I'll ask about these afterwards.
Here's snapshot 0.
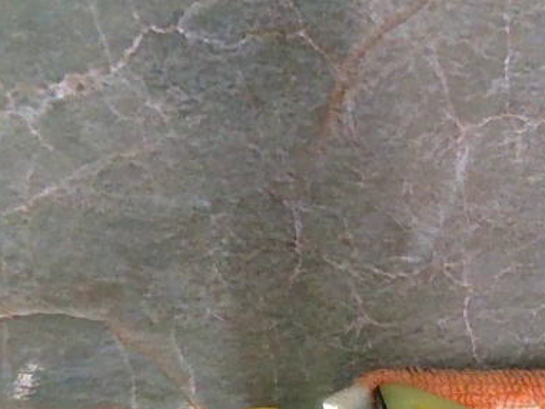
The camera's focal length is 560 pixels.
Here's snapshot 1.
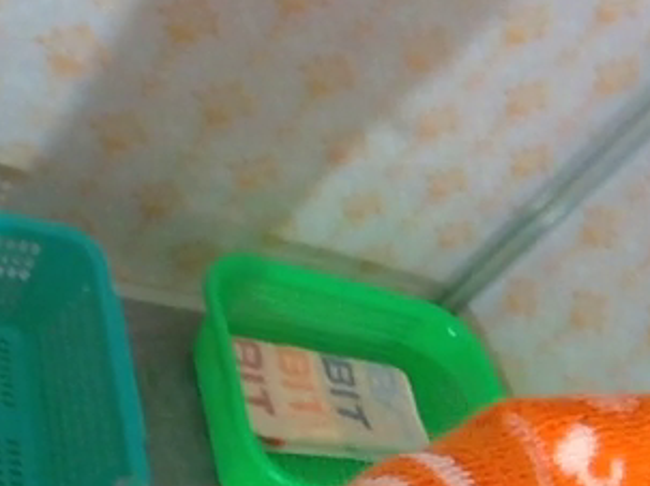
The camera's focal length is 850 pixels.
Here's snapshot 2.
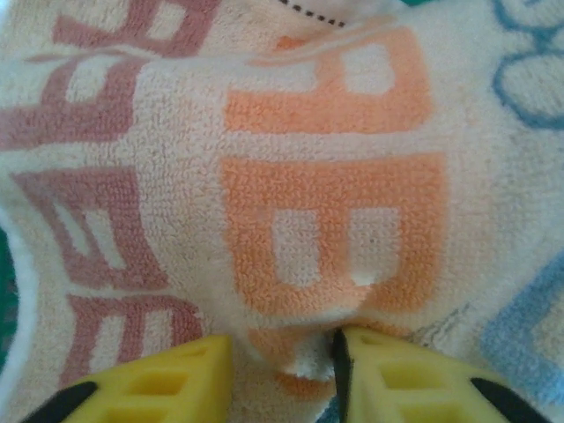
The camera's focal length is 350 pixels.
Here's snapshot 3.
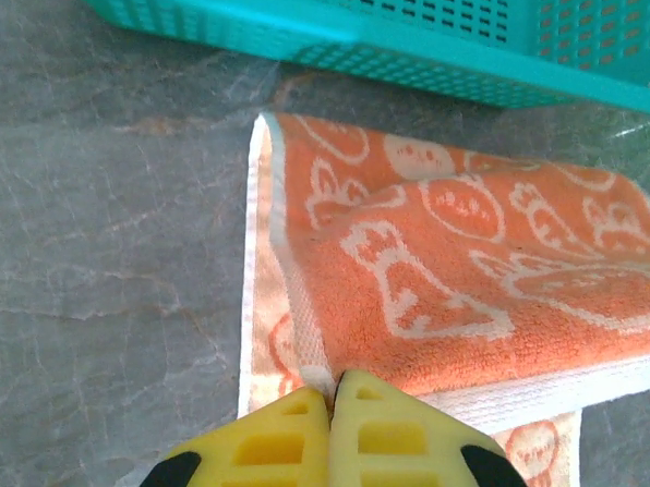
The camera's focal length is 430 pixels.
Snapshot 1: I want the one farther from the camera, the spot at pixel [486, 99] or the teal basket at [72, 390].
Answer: the spot at pixel [486, 99]
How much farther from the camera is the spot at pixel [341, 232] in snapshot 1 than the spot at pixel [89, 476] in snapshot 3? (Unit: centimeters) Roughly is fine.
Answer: 71 cm
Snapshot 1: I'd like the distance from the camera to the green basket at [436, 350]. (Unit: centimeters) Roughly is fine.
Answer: 100 cm
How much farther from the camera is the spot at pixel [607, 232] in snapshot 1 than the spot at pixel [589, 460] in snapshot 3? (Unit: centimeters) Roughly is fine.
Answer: 60 cm
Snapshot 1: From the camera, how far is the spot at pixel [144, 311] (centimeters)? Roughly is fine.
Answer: 84 cm
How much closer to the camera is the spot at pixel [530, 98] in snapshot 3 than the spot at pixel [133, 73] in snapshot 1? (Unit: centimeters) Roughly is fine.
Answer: 44 cm
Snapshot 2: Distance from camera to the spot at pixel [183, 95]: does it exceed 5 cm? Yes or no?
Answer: yes
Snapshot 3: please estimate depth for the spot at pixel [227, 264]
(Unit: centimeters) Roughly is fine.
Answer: 25 cm
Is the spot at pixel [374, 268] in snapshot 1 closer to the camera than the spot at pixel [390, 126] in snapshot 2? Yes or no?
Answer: no
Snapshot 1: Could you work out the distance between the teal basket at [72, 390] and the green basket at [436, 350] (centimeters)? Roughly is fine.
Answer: 47 cm
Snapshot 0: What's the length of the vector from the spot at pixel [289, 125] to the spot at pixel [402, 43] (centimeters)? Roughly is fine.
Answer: 2 cm
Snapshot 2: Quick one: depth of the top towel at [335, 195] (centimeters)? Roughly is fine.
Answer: 7 cm
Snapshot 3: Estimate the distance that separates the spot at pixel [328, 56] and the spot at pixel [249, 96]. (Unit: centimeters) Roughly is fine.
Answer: 6 cm
